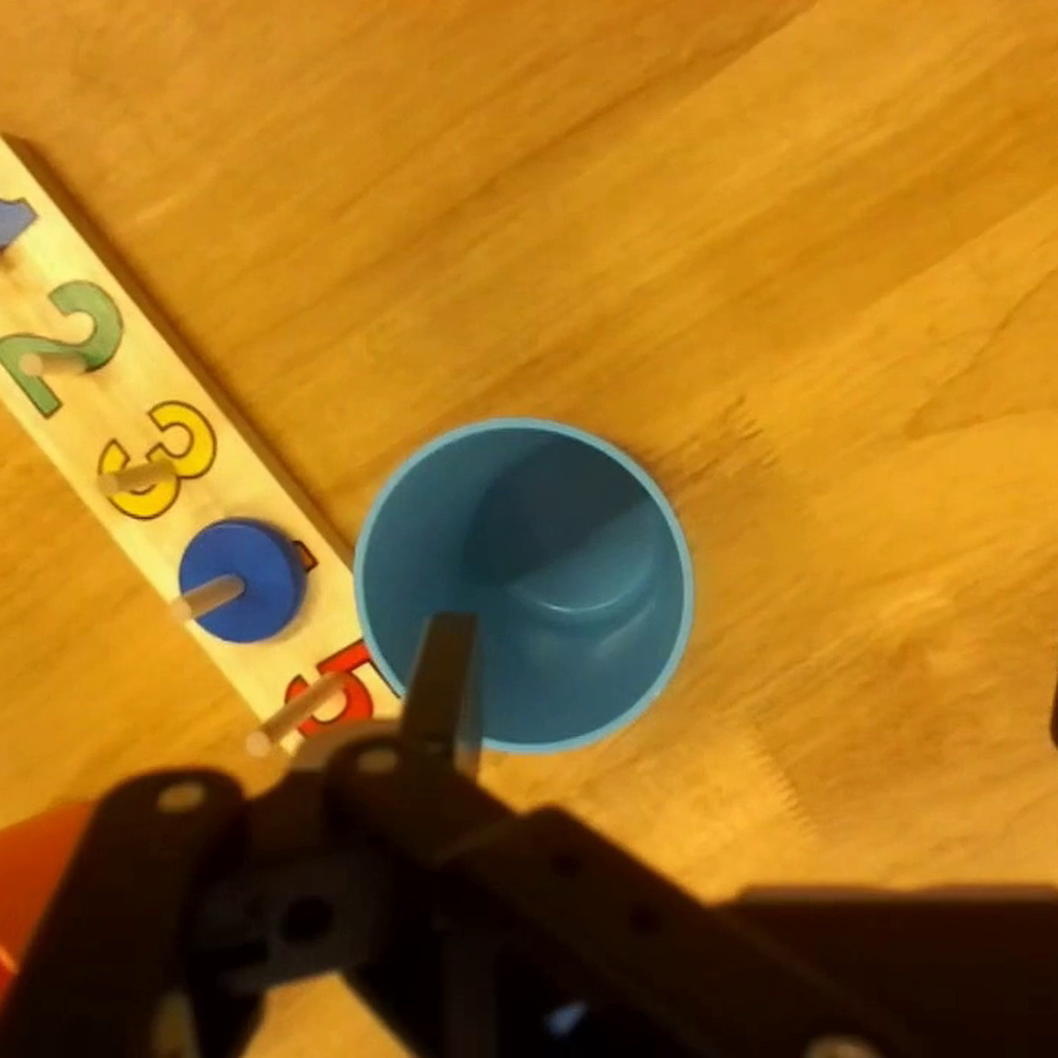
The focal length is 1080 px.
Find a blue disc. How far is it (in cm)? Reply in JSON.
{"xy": [262, 565], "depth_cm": 32.6}
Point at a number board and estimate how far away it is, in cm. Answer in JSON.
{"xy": [134, 434], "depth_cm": 33.4}
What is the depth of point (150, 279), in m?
0.334
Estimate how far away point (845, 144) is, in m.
0.296
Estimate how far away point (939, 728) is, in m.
0.319
